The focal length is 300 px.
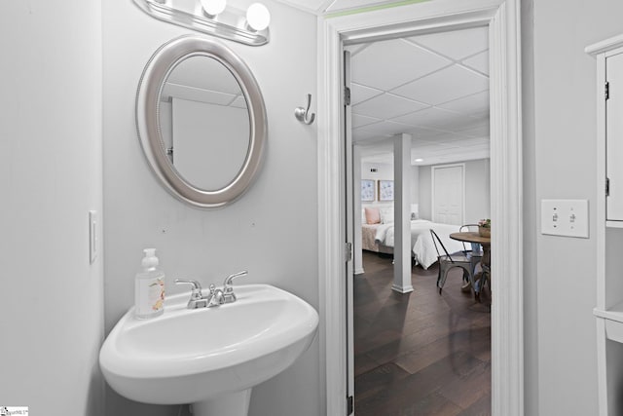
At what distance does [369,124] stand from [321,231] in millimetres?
2953

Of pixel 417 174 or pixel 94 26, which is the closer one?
pixel 94 26

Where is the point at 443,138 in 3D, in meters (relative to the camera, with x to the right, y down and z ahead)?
(2.26, -1.19, 5.09)

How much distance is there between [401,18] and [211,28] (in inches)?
31.3

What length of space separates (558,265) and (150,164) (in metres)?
1.47

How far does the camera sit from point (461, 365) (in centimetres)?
225

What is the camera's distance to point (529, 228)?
109 centimetres

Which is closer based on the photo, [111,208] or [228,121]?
[111,208]

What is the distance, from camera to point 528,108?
109cm

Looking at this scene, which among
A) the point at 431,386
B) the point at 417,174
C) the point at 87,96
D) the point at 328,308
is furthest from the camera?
the point at 417,174

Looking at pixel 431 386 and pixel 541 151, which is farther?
pixel 431 386

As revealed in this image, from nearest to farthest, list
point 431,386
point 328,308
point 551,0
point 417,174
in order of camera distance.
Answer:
1. point 551,0
2. point 328,308
3. point 431,386
4. point 417,174

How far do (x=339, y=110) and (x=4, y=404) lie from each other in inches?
53.1

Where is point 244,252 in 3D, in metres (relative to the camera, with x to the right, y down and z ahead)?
(-0.28, 0.19, 1.26)

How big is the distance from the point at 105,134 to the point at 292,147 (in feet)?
2.33

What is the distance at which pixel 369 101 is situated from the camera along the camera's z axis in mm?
3080

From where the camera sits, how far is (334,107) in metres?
1.38

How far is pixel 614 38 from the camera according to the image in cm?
79

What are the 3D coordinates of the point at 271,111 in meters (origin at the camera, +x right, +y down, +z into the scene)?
(-0.18, -0.43, 1.32)

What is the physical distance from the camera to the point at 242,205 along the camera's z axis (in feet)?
4.14

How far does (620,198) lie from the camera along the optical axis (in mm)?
795

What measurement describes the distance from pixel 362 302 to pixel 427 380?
5.41 ft

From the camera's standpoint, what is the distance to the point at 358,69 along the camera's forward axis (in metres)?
2.30
